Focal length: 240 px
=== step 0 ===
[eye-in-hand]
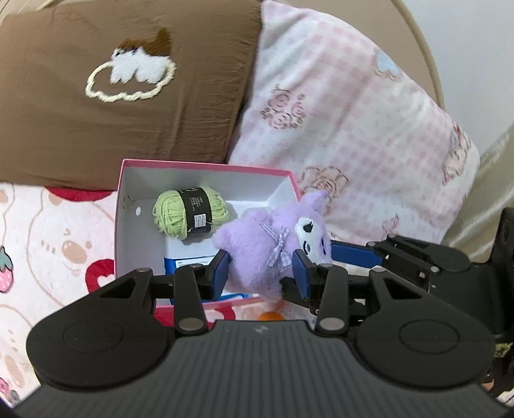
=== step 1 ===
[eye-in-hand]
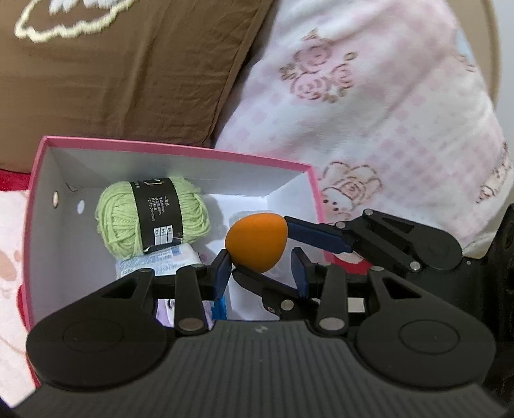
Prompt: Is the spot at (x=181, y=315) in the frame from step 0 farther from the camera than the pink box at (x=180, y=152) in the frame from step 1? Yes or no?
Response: No

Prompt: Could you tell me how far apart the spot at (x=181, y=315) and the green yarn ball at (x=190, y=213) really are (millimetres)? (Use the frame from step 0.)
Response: Roughly 287 millimetres

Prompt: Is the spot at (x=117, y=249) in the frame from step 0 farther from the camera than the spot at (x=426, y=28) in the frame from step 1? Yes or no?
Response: Yes

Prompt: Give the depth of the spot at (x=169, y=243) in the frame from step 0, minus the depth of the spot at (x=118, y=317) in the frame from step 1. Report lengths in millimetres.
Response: 312 millimetres

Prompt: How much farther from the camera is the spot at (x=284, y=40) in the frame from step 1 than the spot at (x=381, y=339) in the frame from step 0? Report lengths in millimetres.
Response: 157 millimetres

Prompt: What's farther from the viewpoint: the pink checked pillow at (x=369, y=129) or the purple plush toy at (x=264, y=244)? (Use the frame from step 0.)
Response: The pink checked pillow

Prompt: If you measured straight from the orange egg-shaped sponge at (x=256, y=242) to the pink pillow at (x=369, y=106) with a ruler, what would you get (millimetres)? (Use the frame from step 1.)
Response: Roughly 191 millimetres

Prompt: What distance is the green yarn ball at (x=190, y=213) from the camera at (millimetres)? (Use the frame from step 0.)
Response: Roughly 340 millimetres

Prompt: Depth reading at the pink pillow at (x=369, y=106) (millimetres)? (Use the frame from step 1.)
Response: Roughly 225 millimetres

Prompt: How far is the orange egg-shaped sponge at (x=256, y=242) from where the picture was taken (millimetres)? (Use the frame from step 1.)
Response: Roughly 147 millimetres

